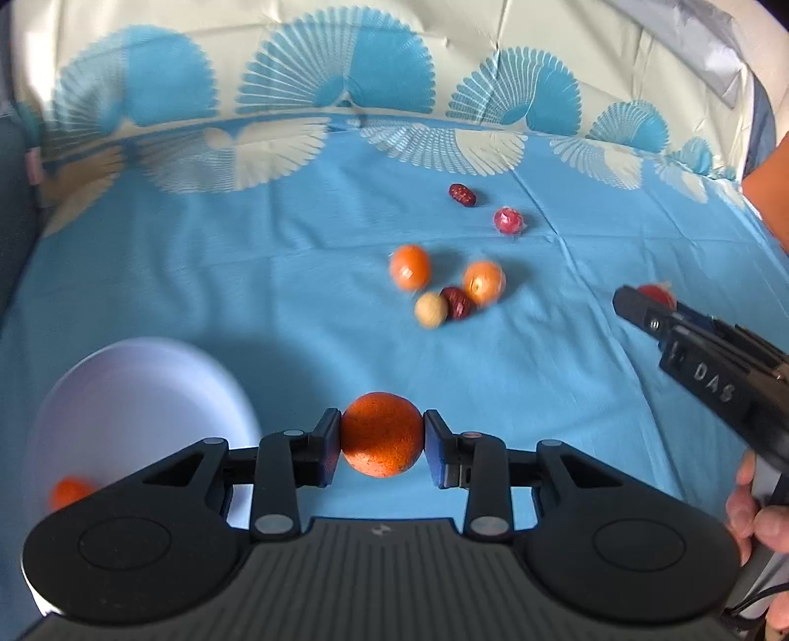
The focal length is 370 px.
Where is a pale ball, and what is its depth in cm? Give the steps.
Location: (432, 310)
Endpoints: (431, 291), (431, 329)
Size in pixels = 329 − 291 = 38 px
Actual size ≈ 3.0 cm
Depth = focal length × actual size ÷ size in pixels = 370 × 3.0 ÷ 38 = 29.2 cm
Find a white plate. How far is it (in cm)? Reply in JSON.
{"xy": [138, 394], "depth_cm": 22.6}
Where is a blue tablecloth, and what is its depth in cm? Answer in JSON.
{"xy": [246, 276], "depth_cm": 30.9}
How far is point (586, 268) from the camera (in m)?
0.363
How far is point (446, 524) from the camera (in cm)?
6.0
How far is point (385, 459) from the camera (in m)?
0.127
